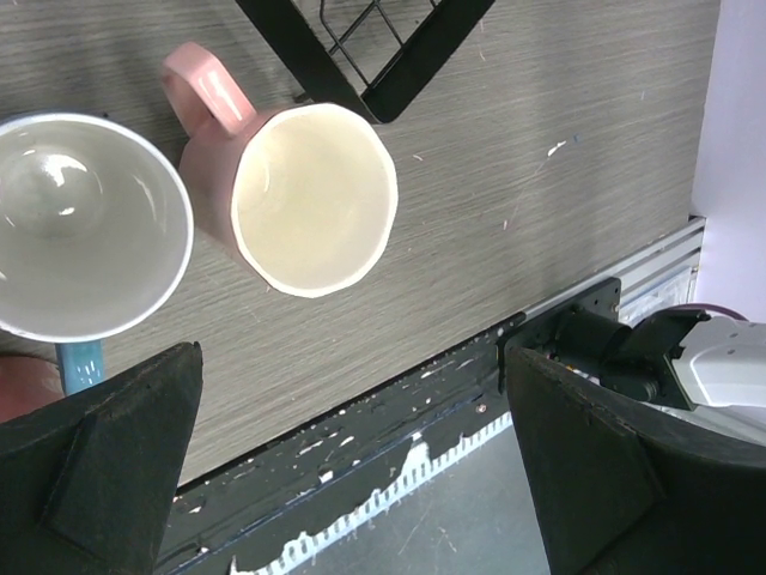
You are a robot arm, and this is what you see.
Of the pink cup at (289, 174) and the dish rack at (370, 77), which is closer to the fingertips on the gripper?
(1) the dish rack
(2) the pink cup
2
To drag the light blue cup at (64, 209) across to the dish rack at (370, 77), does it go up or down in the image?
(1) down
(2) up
2
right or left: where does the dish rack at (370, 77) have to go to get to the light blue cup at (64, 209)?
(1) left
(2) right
1
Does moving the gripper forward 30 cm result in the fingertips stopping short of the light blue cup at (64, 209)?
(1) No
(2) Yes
1
